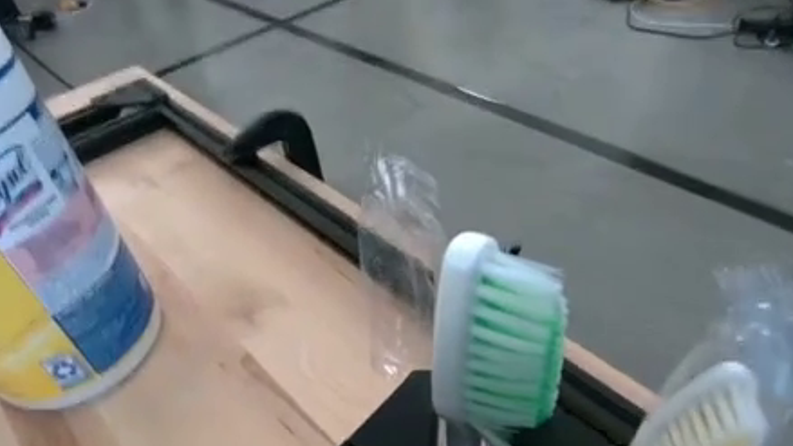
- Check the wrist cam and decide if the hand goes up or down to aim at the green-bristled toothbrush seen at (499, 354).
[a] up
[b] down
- [a] up
